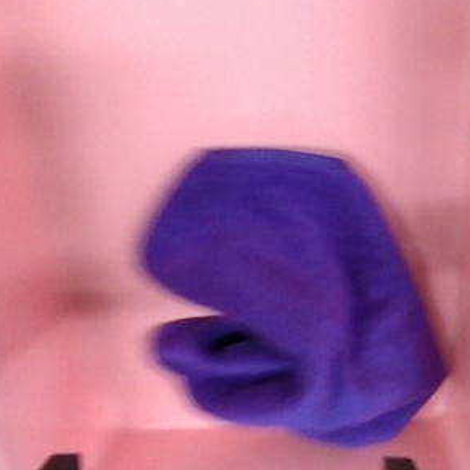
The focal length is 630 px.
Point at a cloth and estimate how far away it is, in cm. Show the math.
Position in the image: (298, 293)
Edge pixels: (270, 148), (310, 439)
Size in the image = √((310 - 270)² + (439 - 148)²) = 294 px
Actual size ≈ 14.9 cm
Distance = focal length · actual size / size in the image = 630 · 14.9 / 294 = 31.9 cm
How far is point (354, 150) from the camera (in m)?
0.309
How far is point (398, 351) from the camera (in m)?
0.332
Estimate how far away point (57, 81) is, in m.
0.296
